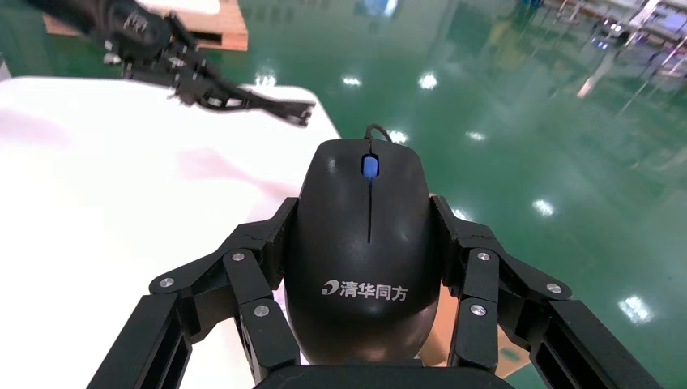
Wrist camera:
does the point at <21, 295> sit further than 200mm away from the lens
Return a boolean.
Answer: true
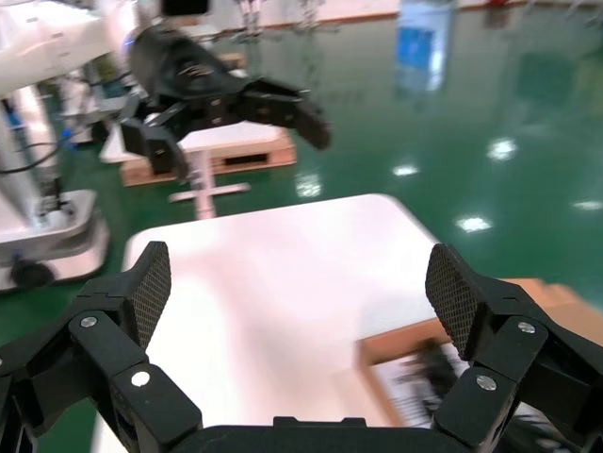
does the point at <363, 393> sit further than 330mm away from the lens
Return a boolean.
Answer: true
